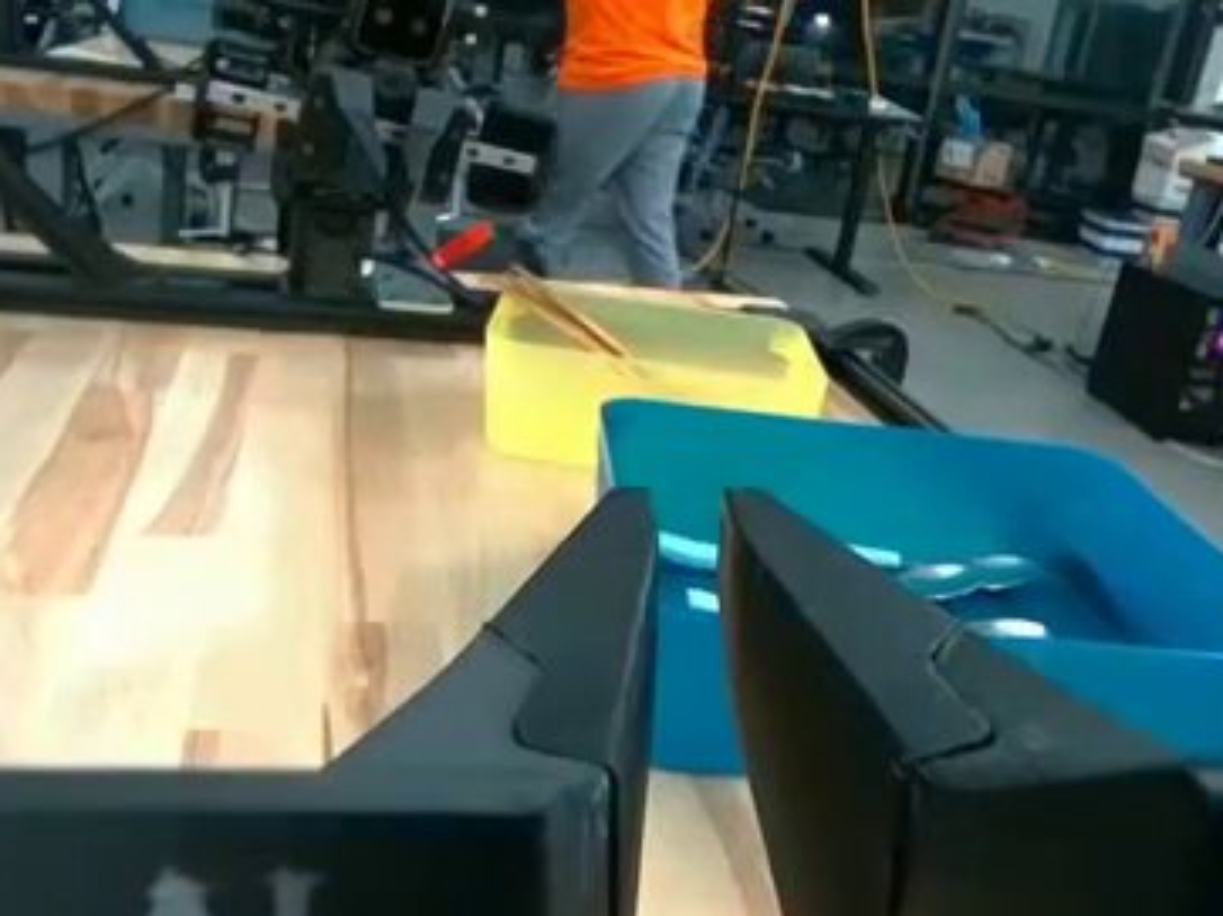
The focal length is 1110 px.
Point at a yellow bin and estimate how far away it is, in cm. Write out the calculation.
Location: (538, 410)
Edges: (488, 376), (826, 376)
Span in pixels = 826 - 488 = 338 px
Real span: about 18.2 cm
Distance = focal length * real span / span in pixels = 1110 * 18.2 / 338 = 59.8 cm
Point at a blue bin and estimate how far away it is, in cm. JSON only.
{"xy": [1214, 674], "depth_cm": 36.3}
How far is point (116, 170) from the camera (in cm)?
186.9
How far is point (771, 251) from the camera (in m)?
5.019
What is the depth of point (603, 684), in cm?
6.7
